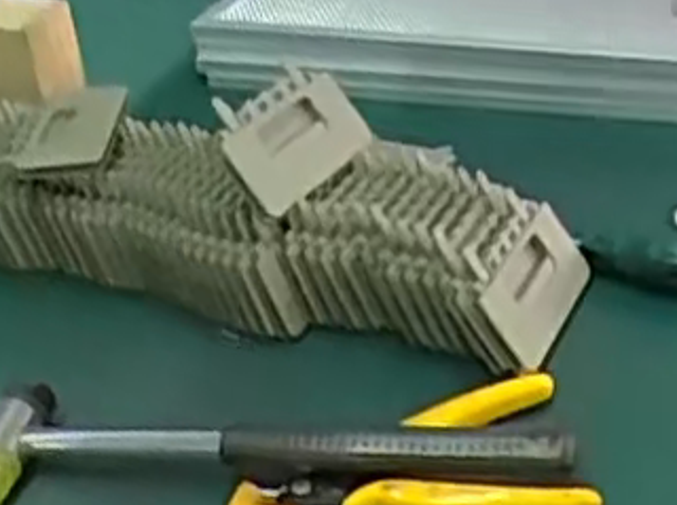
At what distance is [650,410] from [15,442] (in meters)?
0.284

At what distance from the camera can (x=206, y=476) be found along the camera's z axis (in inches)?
20.28

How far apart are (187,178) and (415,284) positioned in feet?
0.457

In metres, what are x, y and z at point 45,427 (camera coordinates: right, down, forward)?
(-0.118, 0.071, 0.537)

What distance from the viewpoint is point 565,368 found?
61.6cm

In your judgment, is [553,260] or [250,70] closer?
[553,260]

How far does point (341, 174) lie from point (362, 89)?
197 millimetres

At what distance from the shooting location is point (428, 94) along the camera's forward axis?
0.785 metres

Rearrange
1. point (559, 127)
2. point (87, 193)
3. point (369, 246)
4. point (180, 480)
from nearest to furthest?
point (180, 480), point (369, 246), point (87, 193), point (559, 127)

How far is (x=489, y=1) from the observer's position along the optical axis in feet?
3.194

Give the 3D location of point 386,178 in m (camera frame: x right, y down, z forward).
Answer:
(0.022, -0.034, 0.621)

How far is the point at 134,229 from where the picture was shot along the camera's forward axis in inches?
24.43

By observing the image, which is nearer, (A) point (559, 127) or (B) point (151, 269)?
(B) point (151, 269)

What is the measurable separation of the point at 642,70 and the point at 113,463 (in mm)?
358

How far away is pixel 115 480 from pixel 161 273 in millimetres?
130

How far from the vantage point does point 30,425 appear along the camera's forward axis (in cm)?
53.2

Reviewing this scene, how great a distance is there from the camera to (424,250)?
557 millimetres

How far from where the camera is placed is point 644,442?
2.041 feet

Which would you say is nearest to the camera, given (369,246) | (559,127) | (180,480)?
(180,480)

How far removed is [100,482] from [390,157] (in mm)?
202

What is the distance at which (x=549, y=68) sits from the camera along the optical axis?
0.738 meters

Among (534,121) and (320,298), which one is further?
(534,121)

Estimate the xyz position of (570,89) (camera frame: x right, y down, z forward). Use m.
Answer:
(0.127, -0.089, 0.737)
